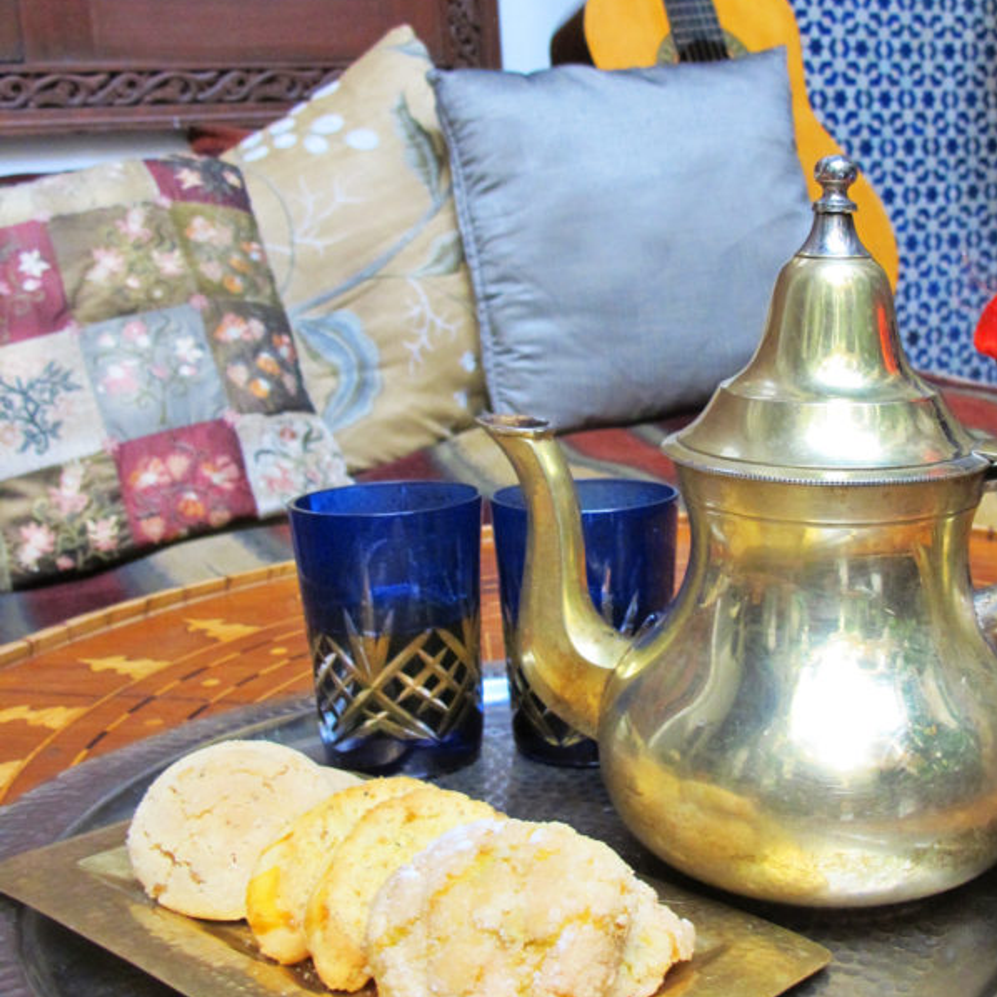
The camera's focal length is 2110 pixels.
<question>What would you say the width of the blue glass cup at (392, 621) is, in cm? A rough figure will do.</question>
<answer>about 5 centimetres</answer>
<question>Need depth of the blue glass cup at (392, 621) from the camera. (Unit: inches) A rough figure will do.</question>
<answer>about 26 inches</answer>
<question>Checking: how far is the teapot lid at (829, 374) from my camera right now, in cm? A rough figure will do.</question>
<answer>about 60 centimetres</answer>
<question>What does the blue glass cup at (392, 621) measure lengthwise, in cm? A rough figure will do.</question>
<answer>about 9 centimetres</answer>
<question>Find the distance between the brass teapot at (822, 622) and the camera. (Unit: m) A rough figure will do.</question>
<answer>about 0.59 metres</answer>
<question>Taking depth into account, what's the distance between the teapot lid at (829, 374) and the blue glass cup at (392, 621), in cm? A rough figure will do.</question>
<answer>about 17 centimetres</answer>
